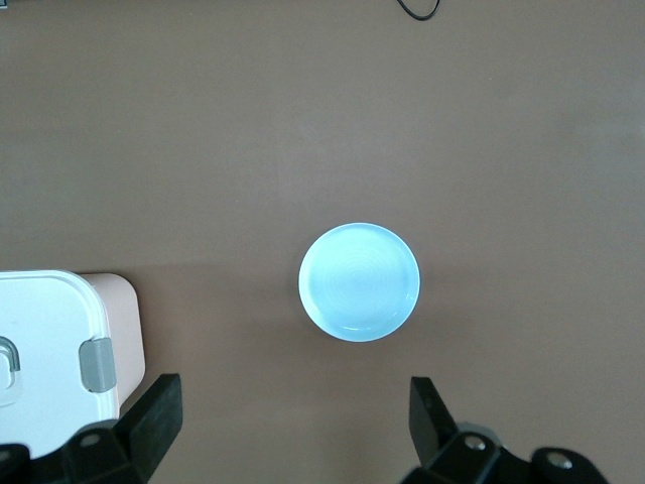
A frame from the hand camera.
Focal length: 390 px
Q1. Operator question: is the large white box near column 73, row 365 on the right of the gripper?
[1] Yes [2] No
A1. 2

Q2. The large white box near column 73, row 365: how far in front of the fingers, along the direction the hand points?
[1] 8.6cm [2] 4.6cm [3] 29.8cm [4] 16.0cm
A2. 3

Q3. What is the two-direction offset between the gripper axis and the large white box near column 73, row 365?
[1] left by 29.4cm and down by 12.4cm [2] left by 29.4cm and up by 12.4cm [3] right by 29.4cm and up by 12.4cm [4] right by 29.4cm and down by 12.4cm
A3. 1

